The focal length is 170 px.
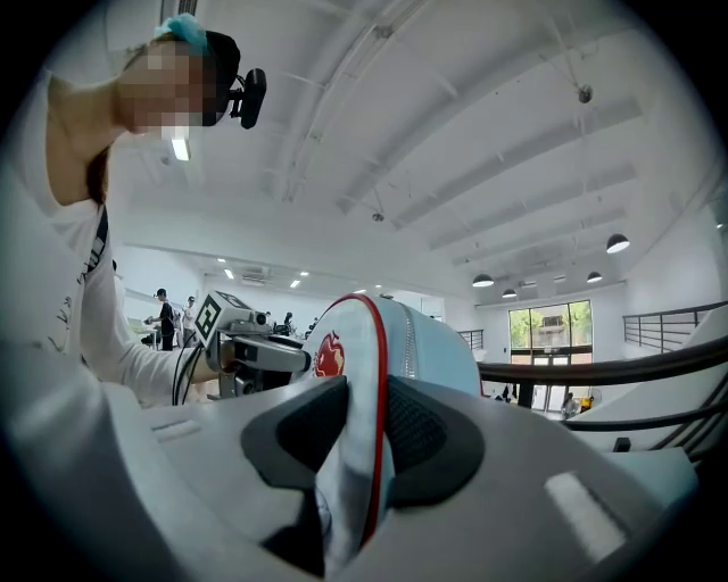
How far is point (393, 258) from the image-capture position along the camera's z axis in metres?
4.432

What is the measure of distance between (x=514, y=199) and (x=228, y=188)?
5.920 m

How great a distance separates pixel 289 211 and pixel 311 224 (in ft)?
1.630

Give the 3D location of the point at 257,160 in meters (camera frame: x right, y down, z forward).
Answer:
(-1.697, -2.078, 2.092)

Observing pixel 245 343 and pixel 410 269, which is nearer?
pixel 245 343

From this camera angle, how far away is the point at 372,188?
9.172 feet

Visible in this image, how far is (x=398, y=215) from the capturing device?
3985mm

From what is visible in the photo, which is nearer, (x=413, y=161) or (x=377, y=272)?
(x=413, y=161)

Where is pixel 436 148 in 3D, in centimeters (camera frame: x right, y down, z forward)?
(112.8, -224.8, 213.3)

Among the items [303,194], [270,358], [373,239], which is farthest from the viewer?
[373,239]

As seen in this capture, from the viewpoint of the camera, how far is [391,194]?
3273 mm

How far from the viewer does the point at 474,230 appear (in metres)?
4.002

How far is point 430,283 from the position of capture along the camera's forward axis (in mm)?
5153

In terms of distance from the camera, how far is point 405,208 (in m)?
3.716

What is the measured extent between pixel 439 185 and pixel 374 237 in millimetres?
1879

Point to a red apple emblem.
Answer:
[330, 356]

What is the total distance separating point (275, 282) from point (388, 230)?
5.182 metres

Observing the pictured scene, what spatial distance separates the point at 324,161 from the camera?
2373mm
